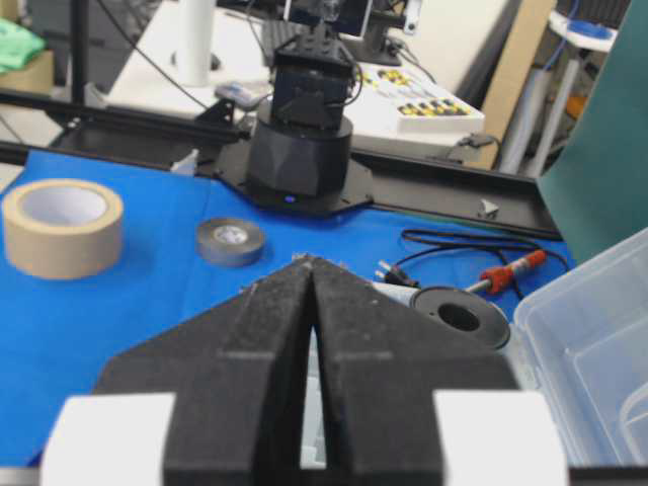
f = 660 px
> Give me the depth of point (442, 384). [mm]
84mm
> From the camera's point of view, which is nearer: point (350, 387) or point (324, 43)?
point (350, 387)
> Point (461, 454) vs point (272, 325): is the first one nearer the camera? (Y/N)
Y
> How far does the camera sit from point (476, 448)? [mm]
78mm
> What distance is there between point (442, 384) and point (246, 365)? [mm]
26mm
